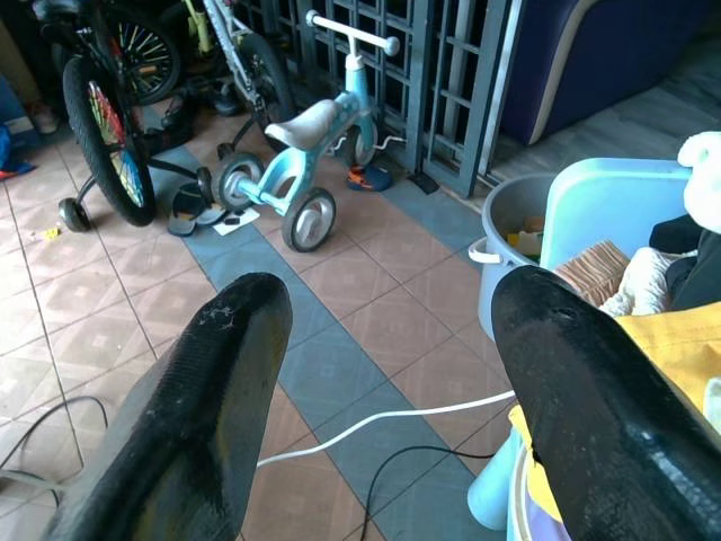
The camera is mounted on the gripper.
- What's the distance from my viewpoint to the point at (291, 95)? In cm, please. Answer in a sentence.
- The z-distance from the camera to the point at (291, 95) is 113.9cm.
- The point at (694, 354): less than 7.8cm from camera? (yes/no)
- no
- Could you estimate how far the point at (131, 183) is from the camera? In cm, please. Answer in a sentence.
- The estimated depth of the point at (131, 183) from the camera is 109.5cm.
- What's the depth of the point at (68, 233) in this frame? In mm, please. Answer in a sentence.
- The point at (68, 233) has a depth from the camera of 1119mm.
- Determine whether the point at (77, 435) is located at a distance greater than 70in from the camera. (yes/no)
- no
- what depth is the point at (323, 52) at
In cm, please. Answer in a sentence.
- Seen from the camera, the point at (323, 52) lies at a depth of 139.0cm.
